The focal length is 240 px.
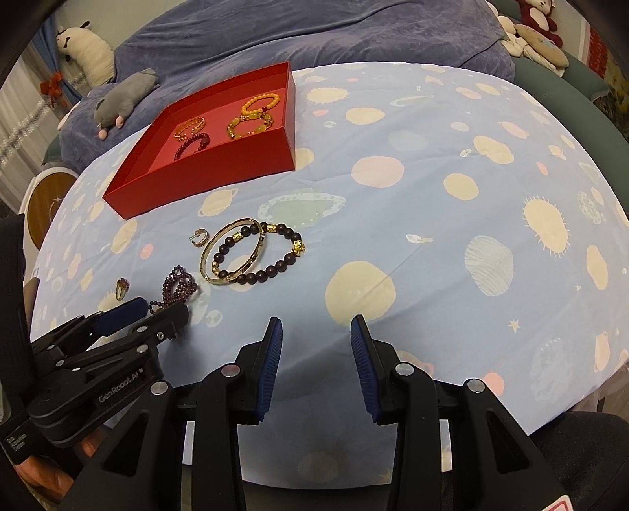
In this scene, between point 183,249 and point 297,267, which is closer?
point 297,267

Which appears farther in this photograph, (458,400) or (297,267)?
(297,267)

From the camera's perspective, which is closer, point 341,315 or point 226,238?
point 341,315

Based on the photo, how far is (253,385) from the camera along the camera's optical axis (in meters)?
0.075

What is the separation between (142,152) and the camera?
27.3cm

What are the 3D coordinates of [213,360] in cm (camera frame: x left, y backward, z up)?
(7.2, -15.0, -6.7)

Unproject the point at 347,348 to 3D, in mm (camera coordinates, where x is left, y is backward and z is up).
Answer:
(-19, -140, -51)

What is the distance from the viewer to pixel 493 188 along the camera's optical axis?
0.174 m

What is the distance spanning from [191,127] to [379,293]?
1.313ft

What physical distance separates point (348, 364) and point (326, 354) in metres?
0.015

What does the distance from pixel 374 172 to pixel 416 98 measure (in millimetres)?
185

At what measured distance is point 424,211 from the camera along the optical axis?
0.175m

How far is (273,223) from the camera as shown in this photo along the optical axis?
0.194 m

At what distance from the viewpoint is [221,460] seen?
0.042 metres

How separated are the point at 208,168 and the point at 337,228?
0.447 ft

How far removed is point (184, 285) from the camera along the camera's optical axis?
179mm

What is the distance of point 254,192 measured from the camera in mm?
215

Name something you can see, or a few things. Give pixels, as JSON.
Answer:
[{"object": "bead strand", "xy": [179, 285]}]
